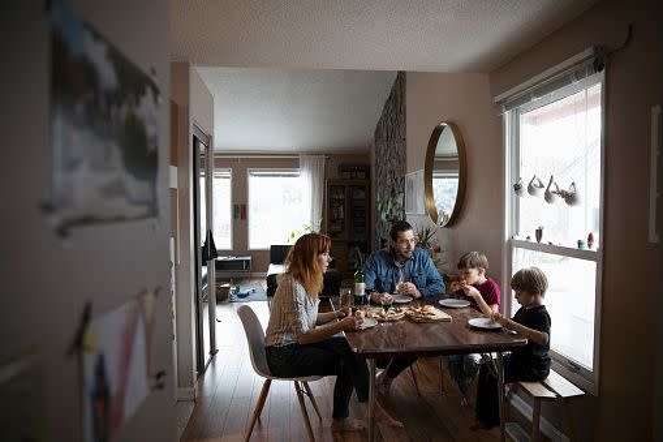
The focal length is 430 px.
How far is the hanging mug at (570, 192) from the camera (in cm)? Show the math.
Opposite edges: (572, 181), (572, 206)
Actual size ≈ 12.3 cm
Apparent size = 206 - 181 = 25 px
Depth = focal length * actual size / apparent size = 430 * 12.3 / 25 = 211.6 cm
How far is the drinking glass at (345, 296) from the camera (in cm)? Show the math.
Opposite edges: (345, 287), (345, 308)
Actual size ≈ 10.8 cm
Apparent size = 308 - 287 = 21 px
Depth = focal length * actual size / apparent size = 430 * 10.8 / 21 = 221.1 cm
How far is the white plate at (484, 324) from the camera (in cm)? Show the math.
Opposite edges: (467, 323), (500, 325)
Actual size ≈ 15.4 cm
Apparent size = sqrt((500 - 467)^2 + (325 - 323)^2) = 33 px
Depth = focal length * actual size / apparent size = 430 * 15.4 / 33 = 200.7 cm
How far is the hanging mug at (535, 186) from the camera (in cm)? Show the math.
Opposite edges: (541, 179), (529, 194)
Actual size ≈ 11.1 cm
Apparent size = sqrt((541 - 529)^2 + (194 - 179)^2) = 19 px
Depth = focal length * actual size / apparent size = 430 * 11.1 / 19 = 251.2 cm
